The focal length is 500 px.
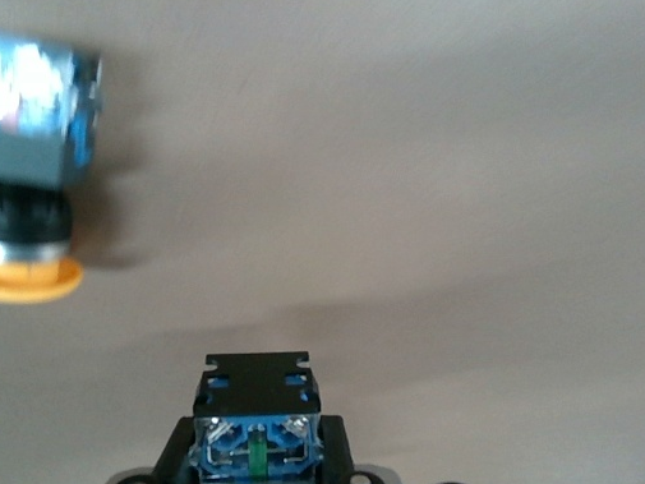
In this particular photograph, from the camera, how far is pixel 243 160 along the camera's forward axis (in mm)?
172

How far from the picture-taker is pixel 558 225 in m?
0.20

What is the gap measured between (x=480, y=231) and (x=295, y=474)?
112mm

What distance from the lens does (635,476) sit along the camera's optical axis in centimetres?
24.6

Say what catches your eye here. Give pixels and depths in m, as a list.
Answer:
- green button (259, 436): 0.130 m
- yellow button (14, 189): 0.145 m

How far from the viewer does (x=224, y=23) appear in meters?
0.16

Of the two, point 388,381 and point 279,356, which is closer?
point 279,356

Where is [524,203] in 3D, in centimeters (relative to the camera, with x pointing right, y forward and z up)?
(7.5, 19.1, 1.4)

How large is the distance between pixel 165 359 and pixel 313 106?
0.11 metres

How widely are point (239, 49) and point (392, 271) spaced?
3.83 inches

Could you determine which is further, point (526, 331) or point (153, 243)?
point (526, 331)

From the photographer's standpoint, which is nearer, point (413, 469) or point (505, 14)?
point (505, 14)

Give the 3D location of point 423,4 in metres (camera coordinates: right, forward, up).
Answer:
(0.032, 0.163, 0.076)

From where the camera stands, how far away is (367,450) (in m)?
0.22

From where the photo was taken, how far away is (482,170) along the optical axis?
0.18m

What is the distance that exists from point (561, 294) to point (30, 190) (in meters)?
0.20

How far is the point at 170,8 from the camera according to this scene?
0.15 m

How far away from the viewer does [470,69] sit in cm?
17.2
